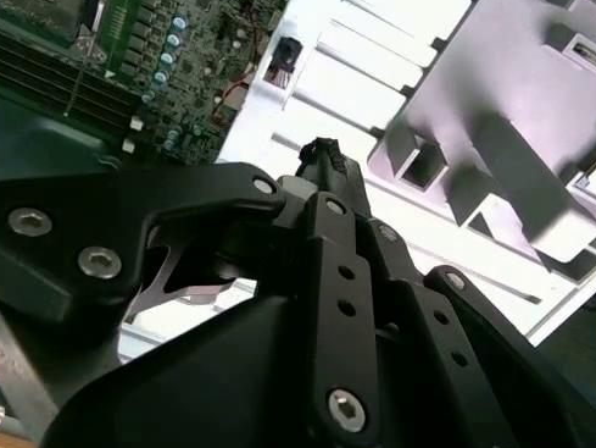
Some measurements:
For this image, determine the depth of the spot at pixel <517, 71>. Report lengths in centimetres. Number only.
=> 34.5
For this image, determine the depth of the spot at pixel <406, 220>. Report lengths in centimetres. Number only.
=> 42.8
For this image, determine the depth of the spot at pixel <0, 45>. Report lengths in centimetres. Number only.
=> 33.1
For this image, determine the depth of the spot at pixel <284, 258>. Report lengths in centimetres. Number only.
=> 11.4
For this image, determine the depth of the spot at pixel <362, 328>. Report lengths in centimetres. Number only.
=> 8.3
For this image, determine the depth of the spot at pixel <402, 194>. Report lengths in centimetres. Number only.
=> 41.3
